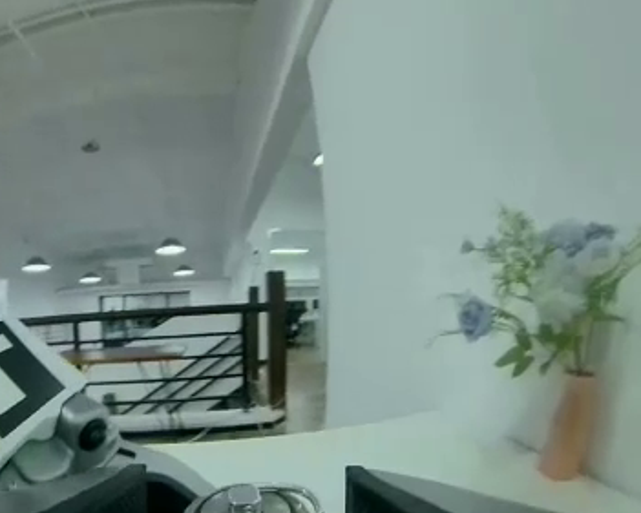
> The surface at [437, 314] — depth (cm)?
Depth: 57.1 centimetres.
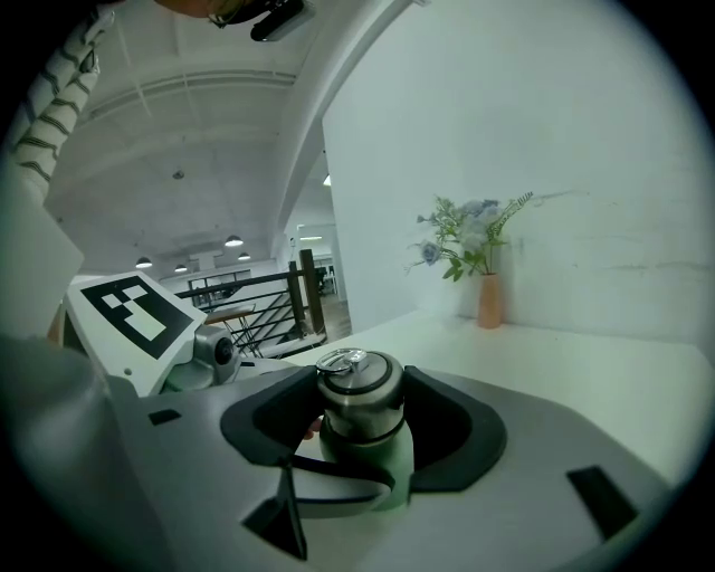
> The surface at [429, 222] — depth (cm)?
Depth: 36.8 centimetres.
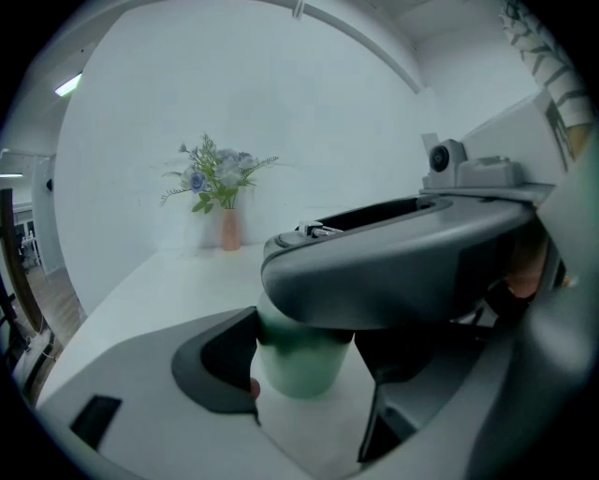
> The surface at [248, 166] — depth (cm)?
Depth: 31.1 centimetres.
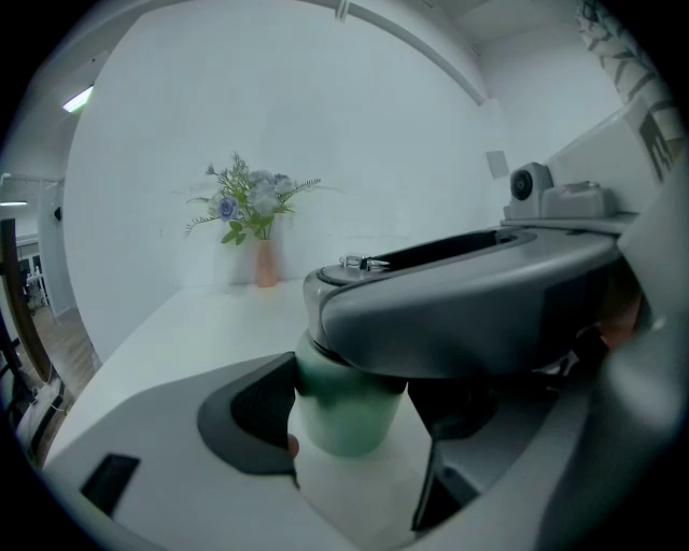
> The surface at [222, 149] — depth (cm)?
Depth: 31.3 centimetres.
